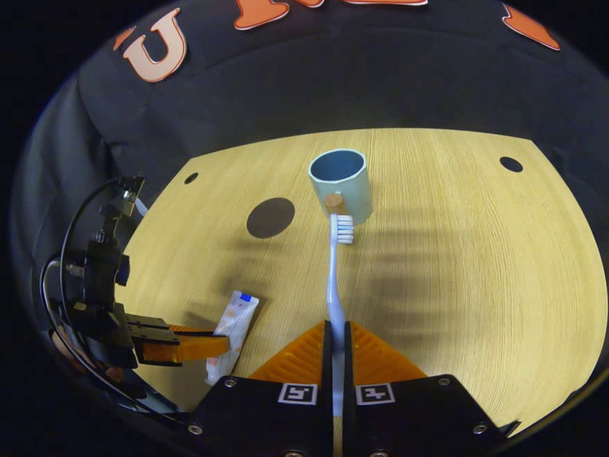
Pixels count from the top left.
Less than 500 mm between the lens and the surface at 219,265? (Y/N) Y
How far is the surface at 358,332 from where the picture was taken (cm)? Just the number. 12.5
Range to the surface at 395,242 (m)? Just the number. 0.272
